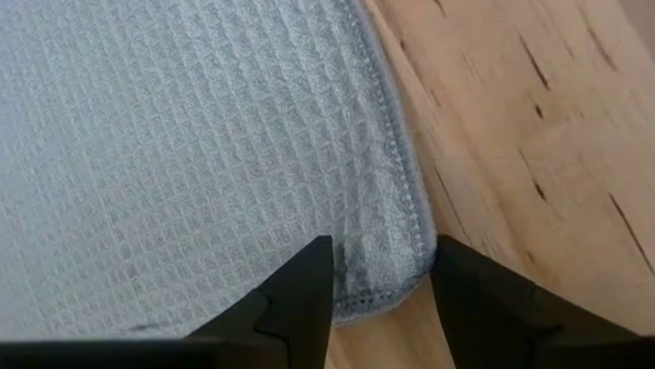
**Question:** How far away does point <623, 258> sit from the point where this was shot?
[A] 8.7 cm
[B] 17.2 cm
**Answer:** [A]

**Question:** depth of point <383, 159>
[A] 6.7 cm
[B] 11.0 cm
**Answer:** [B]

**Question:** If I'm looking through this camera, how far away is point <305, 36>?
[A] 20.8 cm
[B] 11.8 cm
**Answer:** [B]

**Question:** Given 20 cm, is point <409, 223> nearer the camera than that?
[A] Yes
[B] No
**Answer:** [A]

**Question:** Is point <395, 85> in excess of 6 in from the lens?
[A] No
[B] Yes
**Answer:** [A]

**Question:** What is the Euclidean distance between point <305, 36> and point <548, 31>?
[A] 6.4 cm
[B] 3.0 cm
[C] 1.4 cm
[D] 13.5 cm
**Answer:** [A]

